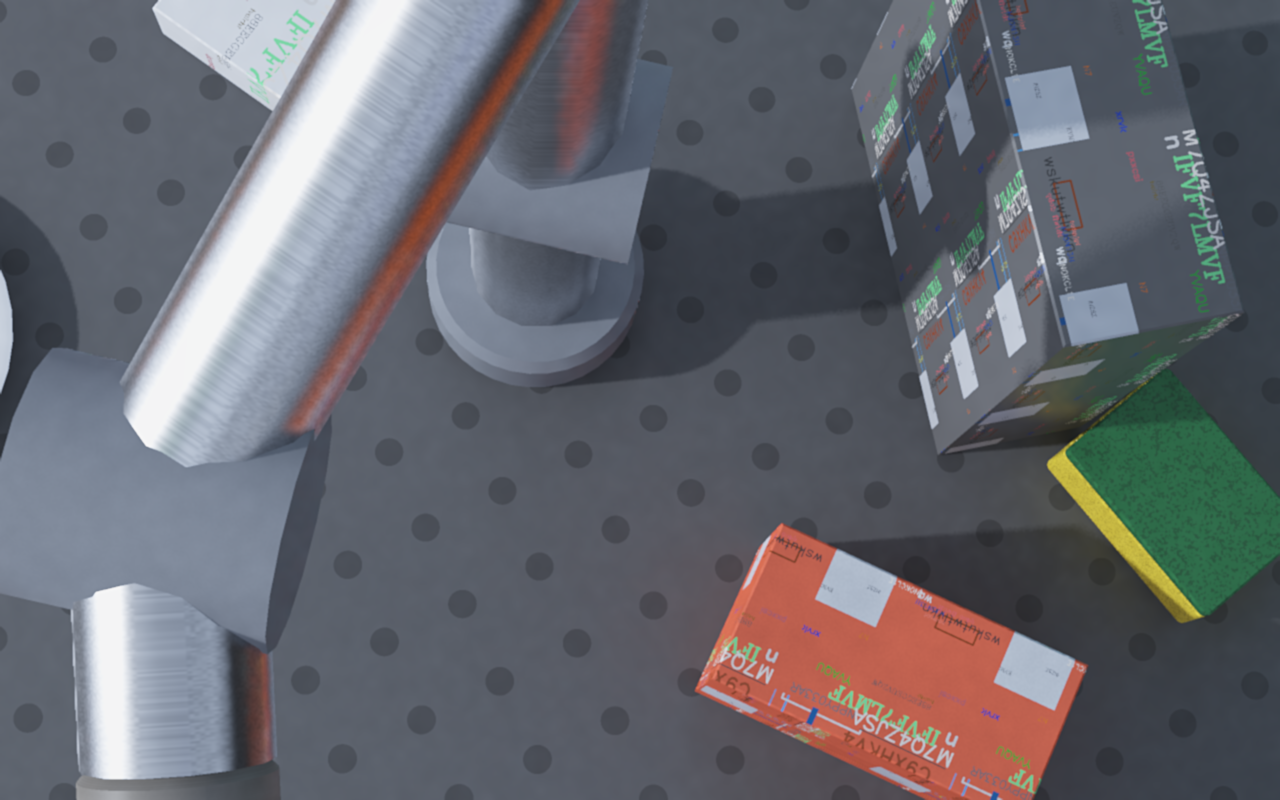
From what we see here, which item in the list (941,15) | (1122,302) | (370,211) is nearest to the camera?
(370,211)

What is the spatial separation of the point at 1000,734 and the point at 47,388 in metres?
0.408

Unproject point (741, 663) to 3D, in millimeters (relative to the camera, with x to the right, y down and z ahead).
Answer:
(38, 99, 811)

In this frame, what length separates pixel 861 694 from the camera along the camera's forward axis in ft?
2.661

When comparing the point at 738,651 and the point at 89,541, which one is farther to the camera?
the point at 738,651

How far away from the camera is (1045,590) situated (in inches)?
35.38

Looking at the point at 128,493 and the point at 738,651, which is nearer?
the point at 128,493

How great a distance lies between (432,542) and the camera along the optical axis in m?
0.886

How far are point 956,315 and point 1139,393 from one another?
0.099 m

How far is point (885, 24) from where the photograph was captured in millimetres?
855

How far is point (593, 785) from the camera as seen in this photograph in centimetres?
87.1

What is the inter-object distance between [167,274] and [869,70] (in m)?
0.304

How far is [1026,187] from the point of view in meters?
0.714

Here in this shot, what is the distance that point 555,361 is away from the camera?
86.9cm

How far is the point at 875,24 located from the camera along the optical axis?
37.12 inches

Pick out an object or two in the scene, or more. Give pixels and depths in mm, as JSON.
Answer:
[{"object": "box", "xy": [1040, 207], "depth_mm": 713}]

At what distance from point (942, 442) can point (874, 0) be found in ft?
0.656

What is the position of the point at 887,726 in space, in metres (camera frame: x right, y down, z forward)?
(0.093, 0.122, 0.809)
